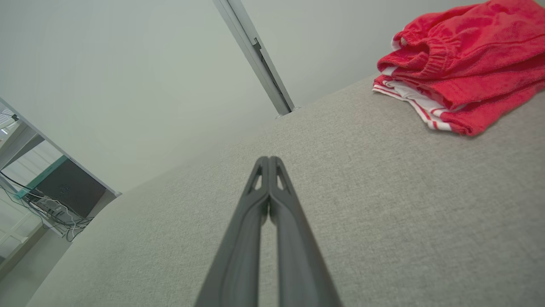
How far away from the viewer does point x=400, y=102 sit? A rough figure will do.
I'd estimate 28 centimetres.

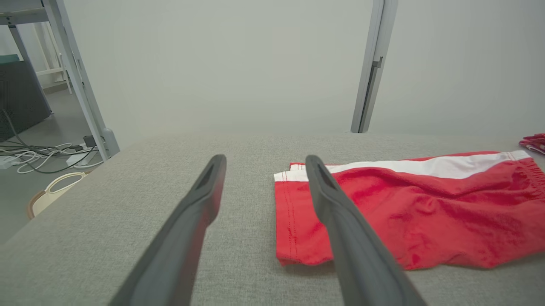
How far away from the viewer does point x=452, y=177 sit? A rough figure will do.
I'd estimate 25 centimetres.

